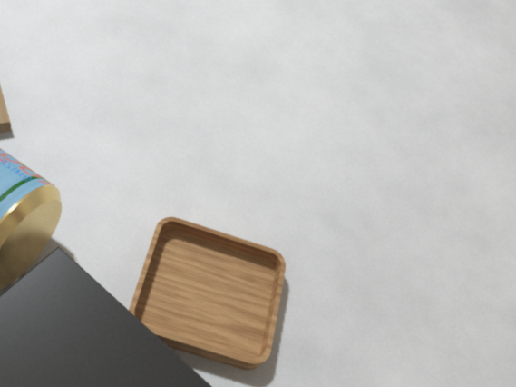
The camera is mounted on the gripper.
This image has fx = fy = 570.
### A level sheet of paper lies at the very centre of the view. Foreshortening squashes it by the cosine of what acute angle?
36 degrees

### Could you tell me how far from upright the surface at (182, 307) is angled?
90 degrees

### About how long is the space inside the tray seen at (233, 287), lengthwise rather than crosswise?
0.061 m

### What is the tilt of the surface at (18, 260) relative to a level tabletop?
90 degrees

